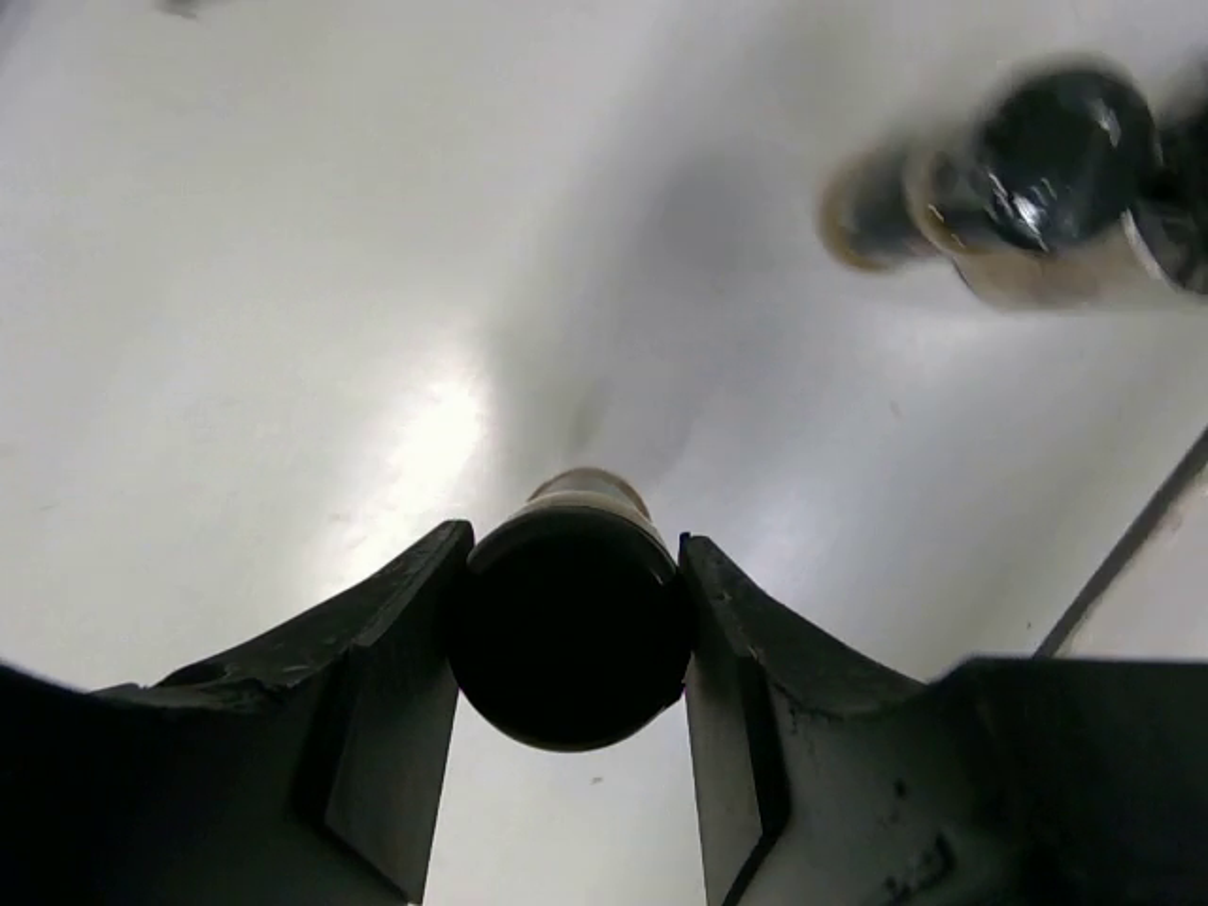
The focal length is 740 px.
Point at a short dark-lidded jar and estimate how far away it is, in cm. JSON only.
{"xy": [567, 652], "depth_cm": 11.9}
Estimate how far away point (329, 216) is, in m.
0.249
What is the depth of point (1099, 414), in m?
0.279
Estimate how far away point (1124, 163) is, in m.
0.158
